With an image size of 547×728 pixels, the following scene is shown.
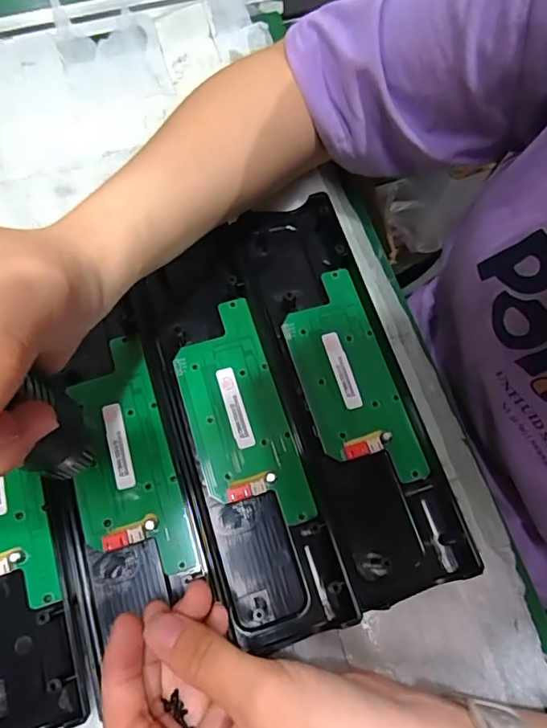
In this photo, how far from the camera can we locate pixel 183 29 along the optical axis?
40.8 cm

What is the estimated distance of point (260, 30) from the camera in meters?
0.414

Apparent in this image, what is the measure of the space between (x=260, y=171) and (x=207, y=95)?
0.054 m

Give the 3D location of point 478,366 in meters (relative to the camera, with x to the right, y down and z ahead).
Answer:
(0.124, 0.002, 0.309)

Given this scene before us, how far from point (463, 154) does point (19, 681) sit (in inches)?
14.44

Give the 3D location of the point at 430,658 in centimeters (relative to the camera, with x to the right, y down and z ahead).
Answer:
(8.2, 15.4, 26.6)

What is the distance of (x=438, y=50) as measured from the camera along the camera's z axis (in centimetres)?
24.7

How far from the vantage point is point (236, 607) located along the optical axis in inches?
10.59

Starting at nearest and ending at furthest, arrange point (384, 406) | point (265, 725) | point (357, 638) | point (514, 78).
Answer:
point (265, 725)
point (514, 78)
point (357, 638)
point (384, 406)

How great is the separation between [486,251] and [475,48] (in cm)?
9.6

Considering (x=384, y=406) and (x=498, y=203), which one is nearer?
(x=498, y=203)

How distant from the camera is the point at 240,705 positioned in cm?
18.3

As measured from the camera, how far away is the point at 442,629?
0.271 metres

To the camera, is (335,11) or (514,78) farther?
(335,11)

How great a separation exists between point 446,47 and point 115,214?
177mm

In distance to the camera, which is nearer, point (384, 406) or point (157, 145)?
point (157, 145)

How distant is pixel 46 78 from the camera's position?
1.254 ft

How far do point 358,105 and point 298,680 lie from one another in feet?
0.912

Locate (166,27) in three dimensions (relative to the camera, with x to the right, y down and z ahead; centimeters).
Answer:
(-8.6, -26.9, 40.8)

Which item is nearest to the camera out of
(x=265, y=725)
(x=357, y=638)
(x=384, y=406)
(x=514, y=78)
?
(x=265, y=725)

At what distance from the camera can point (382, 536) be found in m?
0.283

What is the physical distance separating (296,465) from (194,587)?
0.291 ft

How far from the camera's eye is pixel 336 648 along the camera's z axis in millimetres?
265
